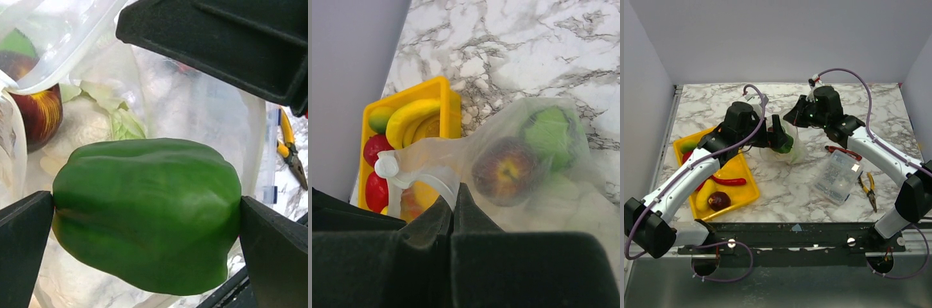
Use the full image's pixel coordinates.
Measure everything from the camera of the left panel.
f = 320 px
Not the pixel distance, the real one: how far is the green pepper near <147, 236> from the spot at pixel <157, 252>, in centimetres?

0.8

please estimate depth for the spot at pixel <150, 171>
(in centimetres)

12.6

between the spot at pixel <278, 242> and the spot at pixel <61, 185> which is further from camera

spot at pixel <61, 185>

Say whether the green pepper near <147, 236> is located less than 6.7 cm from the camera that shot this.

no

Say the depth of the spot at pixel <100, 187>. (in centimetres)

13.0

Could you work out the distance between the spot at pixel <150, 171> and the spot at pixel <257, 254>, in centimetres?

5.2

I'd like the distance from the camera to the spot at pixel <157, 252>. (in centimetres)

12.4

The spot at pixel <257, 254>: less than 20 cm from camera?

yes

